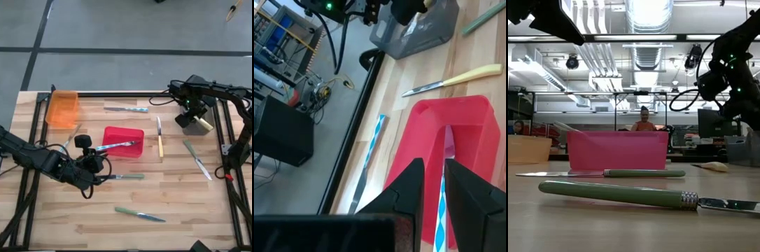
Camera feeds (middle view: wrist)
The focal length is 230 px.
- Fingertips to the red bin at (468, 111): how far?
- It measures 23 centimeters.
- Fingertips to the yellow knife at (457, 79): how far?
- It measures 32 centimeters.
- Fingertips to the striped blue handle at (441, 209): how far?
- It measures 16 centimeters.
